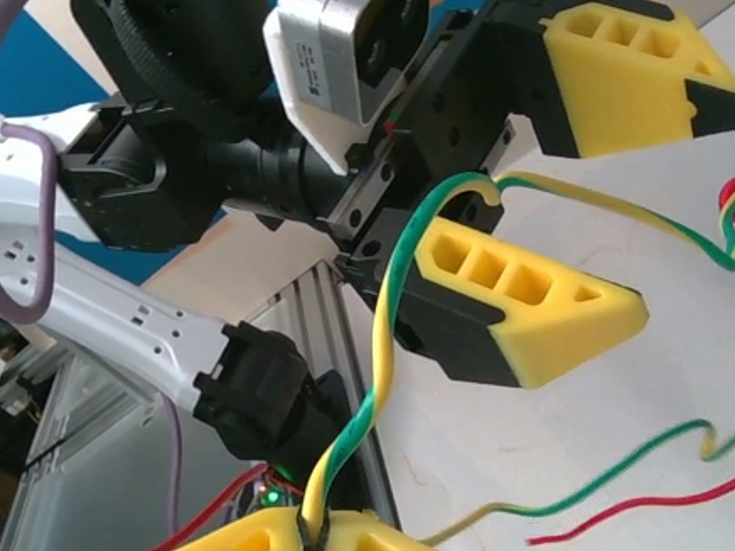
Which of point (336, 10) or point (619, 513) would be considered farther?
point (619, 513)

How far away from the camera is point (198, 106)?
250mm

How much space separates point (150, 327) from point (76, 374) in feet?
2.498

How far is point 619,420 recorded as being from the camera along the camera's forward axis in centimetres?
43.7

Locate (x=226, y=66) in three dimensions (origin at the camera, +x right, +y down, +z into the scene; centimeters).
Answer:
(-5.2, -7.7, 24.4)

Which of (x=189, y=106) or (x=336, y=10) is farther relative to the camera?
(x=189, y=106)

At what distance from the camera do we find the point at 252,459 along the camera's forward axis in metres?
0.515

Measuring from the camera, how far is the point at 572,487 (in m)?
0.423

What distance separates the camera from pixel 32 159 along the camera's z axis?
1.071ft

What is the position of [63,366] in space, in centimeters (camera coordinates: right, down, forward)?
(-57.8, 17.2, 120.0)

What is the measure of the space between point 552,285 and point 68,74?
2.085ft

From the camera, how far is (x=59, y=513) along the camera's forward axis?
0.818 meters

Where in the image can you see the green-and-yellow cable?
[380,358]

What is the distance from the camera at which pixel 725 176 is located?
1.723 ft

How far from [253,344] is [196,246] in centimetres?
32.2

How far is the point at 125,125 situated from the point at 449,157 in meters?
0.175

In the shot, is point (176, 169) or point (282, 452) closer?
point (176, 169)

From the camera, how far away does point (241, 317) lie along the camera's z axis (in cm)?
85.3
